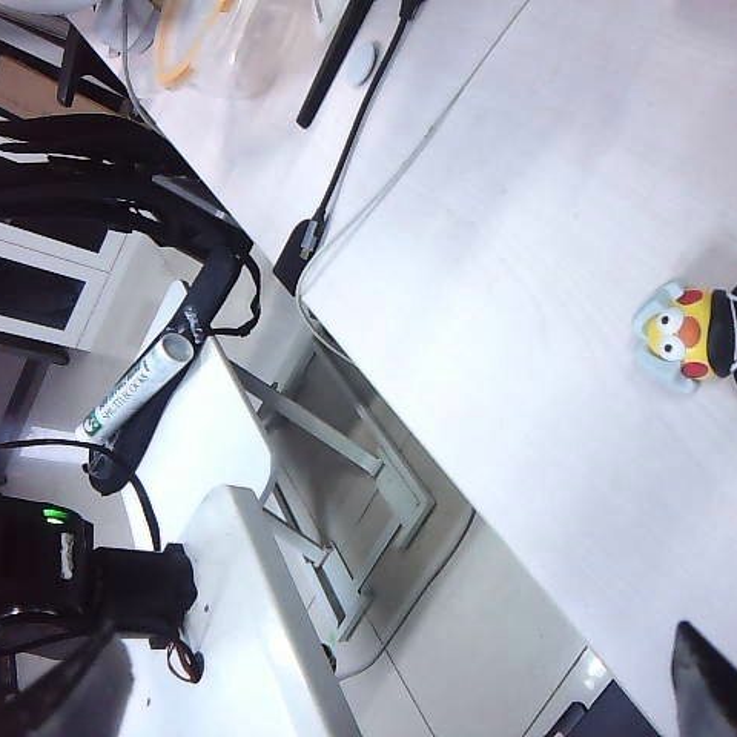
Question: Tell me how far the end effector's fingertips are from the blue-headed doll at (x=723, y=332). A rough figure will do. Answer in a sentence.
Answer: The fingertips are 18 centimetres from the blue-headed doll at (x=723, y=332).

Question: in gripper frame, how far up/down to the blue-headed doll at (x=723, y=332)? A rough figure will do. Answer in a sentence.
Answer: For the arm to point straight at the blue-headed doll at (x=723, y=332), its up/down shift in gripper coordinates is 3 centimetres down.

